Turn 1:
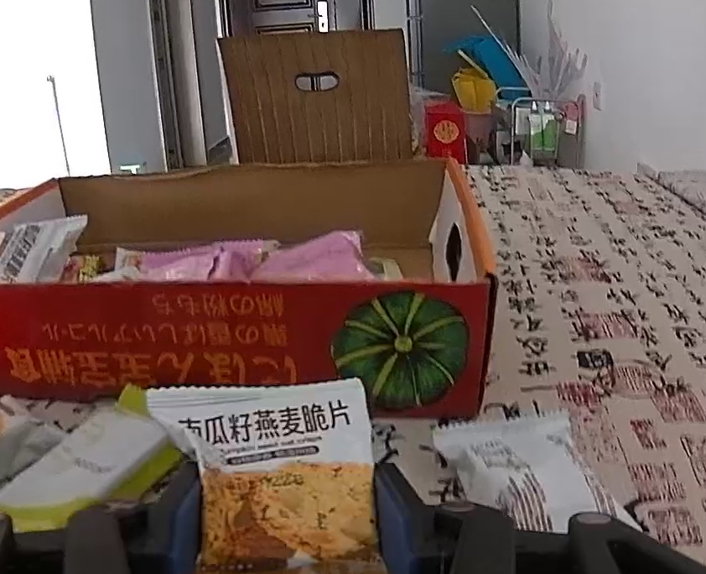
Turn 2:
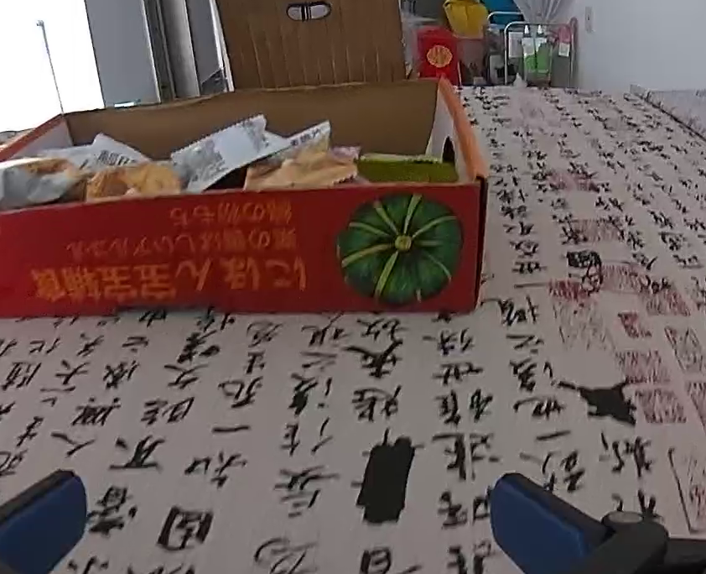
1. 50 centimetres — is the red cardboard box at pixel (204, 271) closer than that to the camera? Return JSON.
{"result": true}
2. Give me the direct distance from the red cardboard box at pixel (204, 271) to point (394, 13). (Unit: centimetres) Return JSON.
{"result_cm": 112.0}
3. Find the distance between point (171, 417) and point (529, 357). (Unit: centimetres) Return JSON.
{"result_cm": 16.2}
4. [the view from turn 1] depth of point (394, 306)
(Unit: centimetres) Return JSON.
{"result_cm": 25.8}
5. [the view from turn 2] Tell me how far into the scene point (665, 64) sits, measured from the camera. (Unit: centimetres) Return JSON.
{"result_cm": 131.8}
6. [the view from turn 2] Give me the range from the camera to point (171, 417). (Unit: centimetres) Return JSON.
{"result_cm": 25.3}
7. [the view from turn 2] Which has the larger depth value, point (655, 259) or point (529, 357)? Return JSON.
{"result": "point (655, 259)"}
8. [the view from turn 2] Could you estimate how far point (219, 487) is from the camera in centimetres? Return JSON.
{"result_cm": 21.9}
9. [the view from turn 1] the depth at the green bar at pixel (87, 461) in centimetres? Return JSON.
{"result_cm": 22.5}
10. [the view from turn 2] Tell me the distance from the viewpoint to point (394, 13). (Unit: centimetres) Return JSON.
{"result_cm": 124.9}
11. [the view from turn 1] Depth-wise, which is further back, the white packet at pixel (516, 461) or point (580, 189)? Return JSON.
{"result": "point (580, 189)"}
